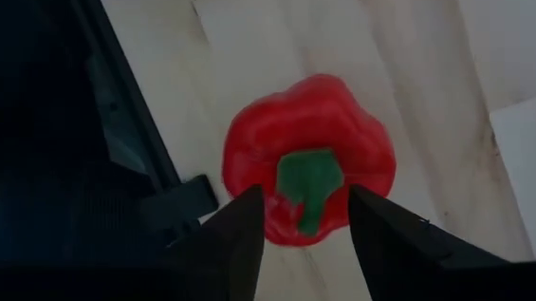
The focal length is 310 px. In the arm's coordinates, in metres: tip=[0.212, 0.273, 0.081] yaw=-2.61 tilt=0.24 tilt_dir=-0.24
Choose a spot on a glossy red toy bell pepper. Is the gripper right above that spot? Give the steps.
Glossy red toy bell pepper: at (307, 156)
Going straight down, the gripper lands at: (310, 190)
Error right in the image ≈ -0.002 m
Error up in the image ≈ 0.013 m
Image right, in the arm's axes = (cos(yaw), sin(yaw)) = (cos(-2.61), sin(-2.61)) = (-0.862, -0.507)
Image up, in the arm's axes = (-sin(yaw), cos(yaw)) = (0.507, -0.862)
Move = error right × image right + error up × image up = -0.002 × (-0.862, -0.507) + 0.013 × (0.507, -0.862) = (0.008, -0.010) m
Goal = tip + move = (0.212, 0.273) + (0.008, -0.010) = (0.220, 0.263) m
Length of the move = √(0.008² + (-0.010)²) = 0.013 m
Lined up (within 0.02 m)? 0.013 < 0.02, so yes
